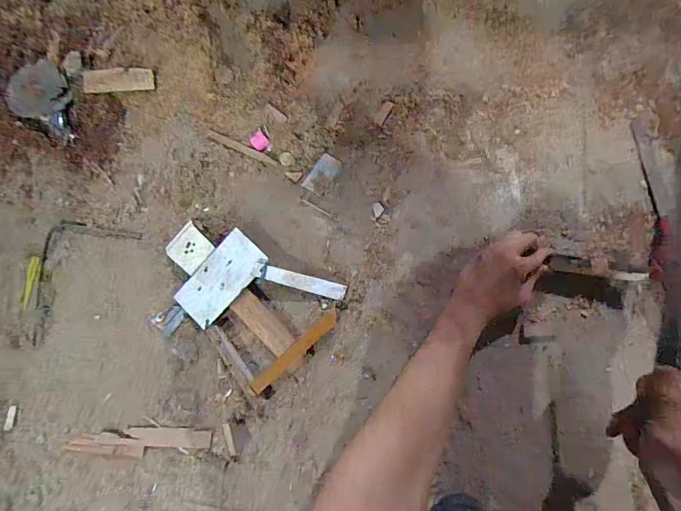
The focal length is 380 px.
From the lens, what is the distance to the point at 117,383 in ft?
1.761

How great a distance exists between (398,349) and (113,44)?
1.867 ft

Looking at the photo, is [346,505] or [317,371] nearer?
[346,505]

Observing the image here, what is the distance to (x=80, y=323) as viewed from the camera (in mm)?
542

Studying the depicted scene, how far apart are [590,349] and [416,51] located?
465 millimetres

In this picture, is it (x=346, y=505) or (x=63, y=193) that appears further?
(x=63, y=193)

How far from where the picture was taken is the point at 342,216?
1.732 ft

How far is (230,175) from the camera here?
0.535 metres

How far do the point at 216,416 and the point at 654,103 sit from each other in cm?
73.1

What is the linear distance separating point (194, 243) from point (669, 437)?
0.548 meters

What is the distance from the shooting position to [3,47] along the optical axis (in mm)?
547

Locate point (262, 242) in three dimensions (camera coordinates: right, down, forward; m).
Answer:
(-0.102, -0.017, 0.517)

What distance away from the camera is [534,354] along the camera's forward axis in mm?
490

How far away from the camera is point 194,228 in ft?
1.697

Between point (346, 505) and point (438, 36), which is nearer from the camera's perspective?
point (346, 505)

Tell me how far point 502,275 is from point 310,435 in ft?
1.078

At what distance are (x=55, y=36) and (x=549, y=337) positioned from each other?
0.778 m

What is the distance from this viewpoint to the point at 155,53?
54.2cm

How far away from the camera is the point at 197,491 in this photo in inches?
20.20

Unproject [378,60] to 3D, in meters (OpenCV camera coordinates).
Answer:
(0.053, -0.263, 0.514)

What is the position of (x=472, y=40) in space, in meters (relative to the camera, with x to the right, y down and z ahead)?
(0.182, -0.292, 0.510)
